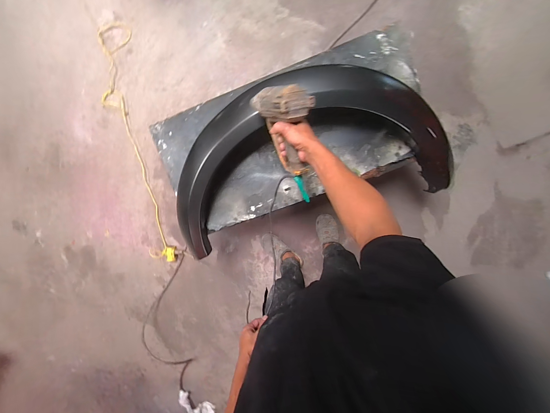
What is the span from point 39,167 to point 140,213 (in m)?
0.660

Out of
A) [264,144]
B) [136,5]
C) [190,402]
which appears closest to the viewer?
[264,144]

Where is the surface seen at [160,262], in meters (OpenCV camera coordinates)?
(-0.688, 0.333, 1.413)

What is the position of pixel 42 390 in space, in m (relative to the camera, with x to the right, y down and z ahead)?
(-1.446, 1.147, 1.468)

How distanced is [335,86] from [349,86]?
0.047 m

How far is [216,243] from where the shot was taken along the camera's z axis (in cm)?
135.4

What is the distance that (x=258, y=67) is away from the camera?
4.070 ft

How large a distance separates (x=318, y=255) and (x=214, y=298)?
66.5 centimetres

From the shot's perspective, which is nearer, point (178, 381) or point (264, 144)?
point (264, 144)

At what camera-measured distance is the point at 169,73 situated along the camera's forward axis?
4.171 feet

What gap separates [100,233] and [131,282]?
0.344 metres

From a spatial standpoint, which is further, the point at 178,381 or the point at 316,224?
the point at 178,381

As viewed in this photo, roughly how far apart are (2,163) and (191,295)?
1.337m

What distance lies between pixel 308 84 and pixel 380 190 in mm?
843

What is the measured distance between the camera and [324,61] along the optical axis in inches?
32.72

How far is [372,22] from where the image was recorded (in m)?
1.127

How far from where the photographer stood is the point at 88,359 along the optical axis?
1.434 m

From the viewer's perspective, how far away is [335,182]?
44.7 centimetres

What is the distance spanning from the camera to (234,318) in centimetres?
139.4

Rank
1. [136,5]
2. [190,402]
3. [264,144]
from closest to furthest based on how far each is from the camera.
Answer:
[264,144] → [136,5] → [190,402]

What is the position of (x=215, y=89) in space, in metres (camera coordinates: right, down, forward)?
(-0.325, -0.641, 1.292)

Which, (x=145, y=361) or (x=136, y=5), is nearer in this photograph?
(x=136, y=5)

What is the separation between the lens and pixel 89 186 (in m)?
1.384
